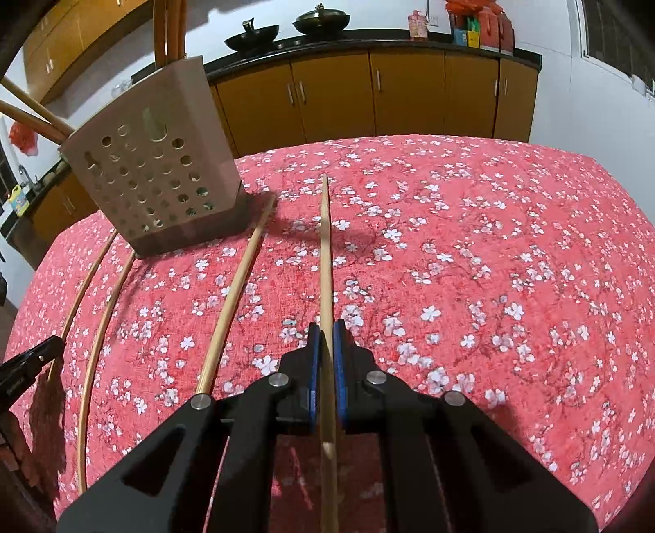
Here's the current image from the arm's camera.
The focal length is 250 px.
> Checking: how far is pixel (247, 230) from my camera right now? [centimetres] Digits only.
20.0
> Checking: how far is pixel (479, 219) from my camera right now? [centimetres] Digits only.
17.3
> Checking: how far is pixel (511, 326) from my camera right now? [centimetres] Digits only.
11.4
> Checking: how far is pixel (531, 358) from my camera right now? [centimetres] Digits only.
9.8
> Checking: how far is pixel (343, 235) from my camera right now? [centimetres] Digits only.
17.9
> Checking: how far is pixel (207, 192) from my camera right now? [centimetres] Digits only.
16.9
